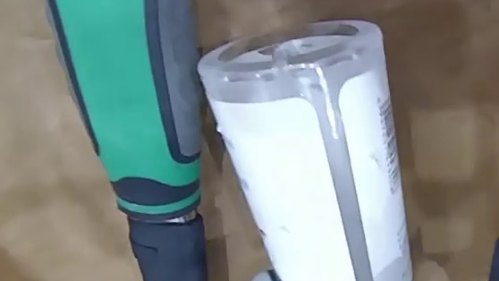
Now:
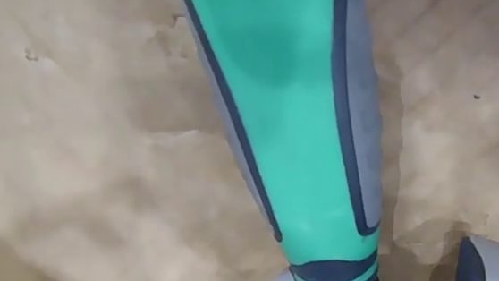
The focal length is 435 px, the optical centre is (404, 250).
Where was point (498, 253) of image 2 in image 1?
hidden
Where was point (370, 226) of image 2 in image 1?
[186, 155]
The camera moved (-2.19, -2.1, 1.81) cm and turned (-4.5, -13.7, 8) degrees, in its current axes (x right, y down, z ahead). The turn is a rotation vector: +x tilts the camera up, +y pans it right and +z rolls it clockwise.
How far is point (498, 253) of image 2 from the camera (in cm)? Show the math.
In image 1: hidden, so can't triangulate
Depth by eye ≈ 11.1 cm
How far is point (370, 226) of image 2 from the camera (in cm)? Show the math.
In image 1: (186, 155)
Lens distortion: small
With the camera's turn undone = (186, 155) rotated by (4.5, 13.7, -8) degrees = (289, 151)
Shift in x = 289 - 370 = -81 px
Pixels from centre = 289 - 404 = -115 px
Depth = (focal length × move right - pixels from centre × move ahead) / shift = (435 × (-2.19) - (-115) × 1.81) / (-81) = (-952.65 - (-208.15)) / (-81) = -744.5 / (-81) = 9.2 cm
